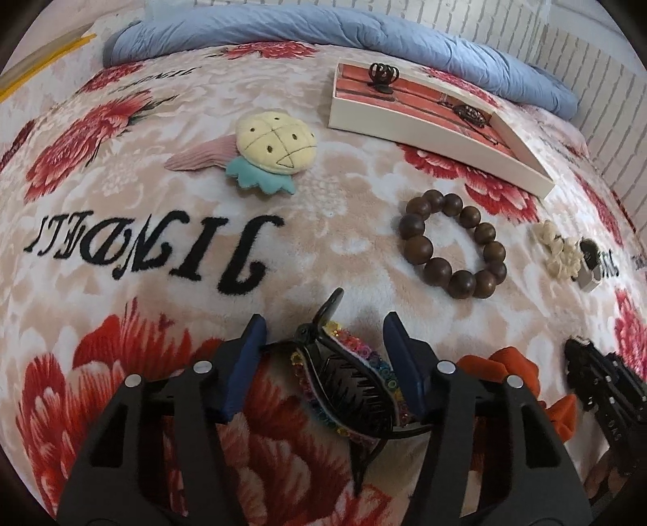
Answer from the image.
**Question:** How far does the pineapple plush clip at x=271, y=150 lie from the point of view of this shot?
**Answer:** ~15.3 centimeters

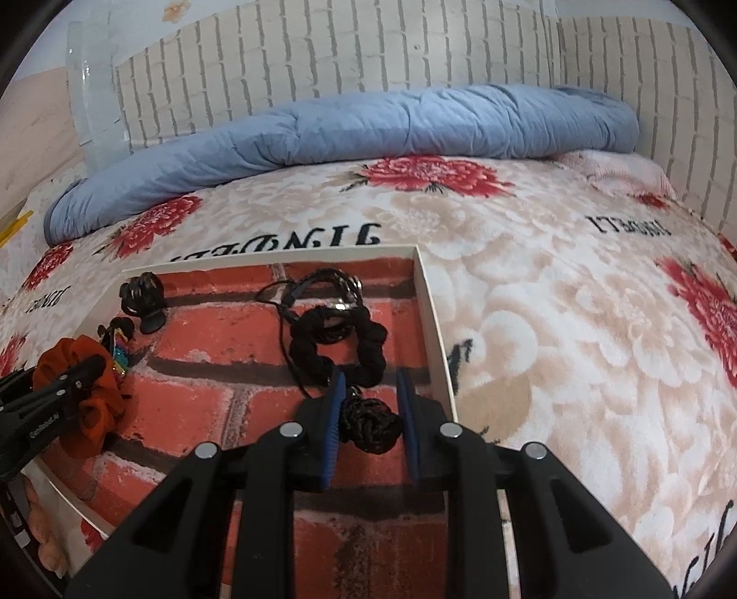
**Question:** How far does the dark braided knot at x=368, y=426 lie from the point of view of this shot?
**Answer:** ~9.4 centimeters

